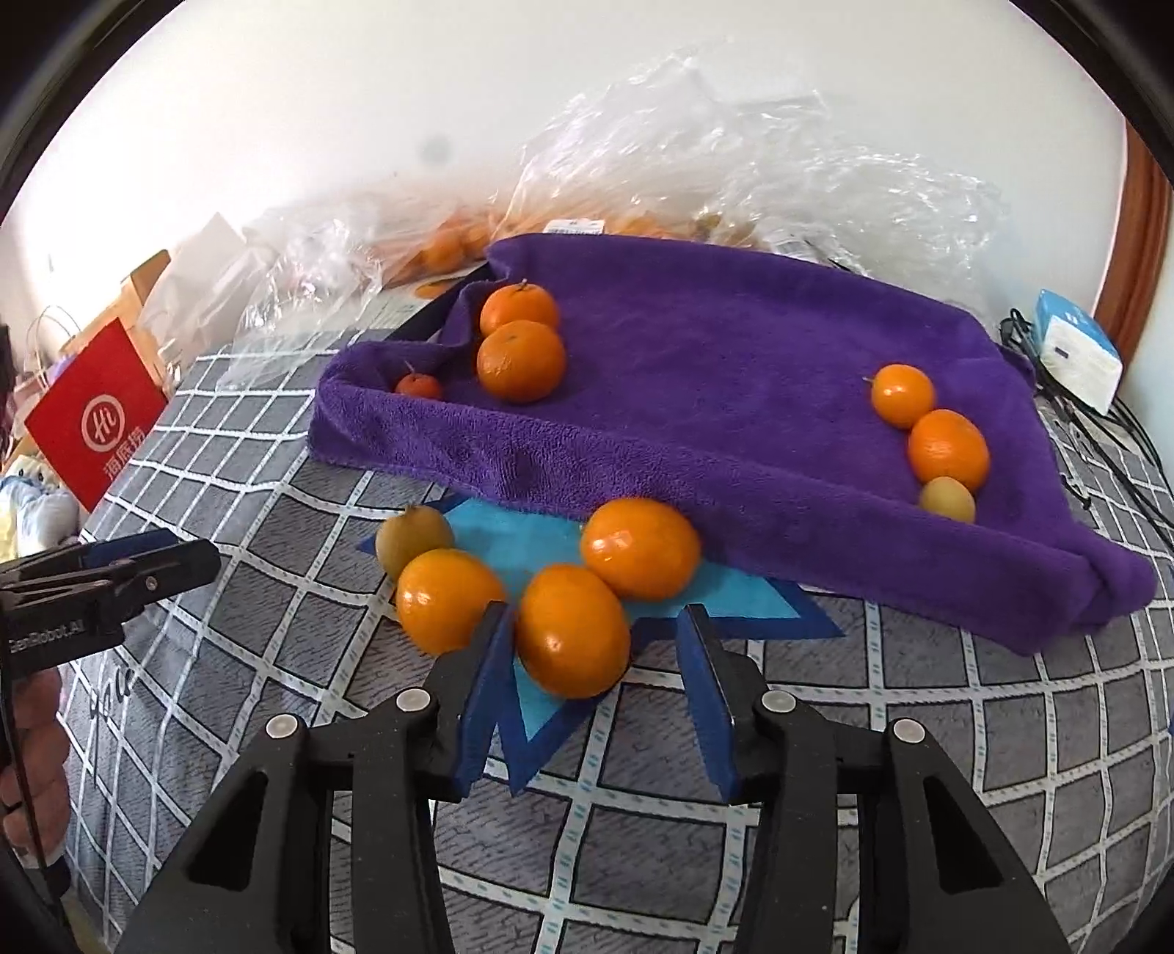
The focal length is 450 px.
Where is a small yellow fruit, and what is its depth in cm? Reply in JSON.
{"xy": [943, 494], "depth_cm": 13.3}
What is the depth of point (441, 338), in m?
0.233
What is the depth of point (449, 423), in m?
0.156
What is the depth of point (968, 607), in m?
0.115
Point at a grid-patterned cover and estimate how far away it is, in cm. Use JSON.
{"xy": [617, 849], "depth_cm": 9.2}
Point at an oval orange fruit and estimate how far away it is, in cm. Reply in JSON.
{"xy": [572, 641], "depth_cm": 11.0}
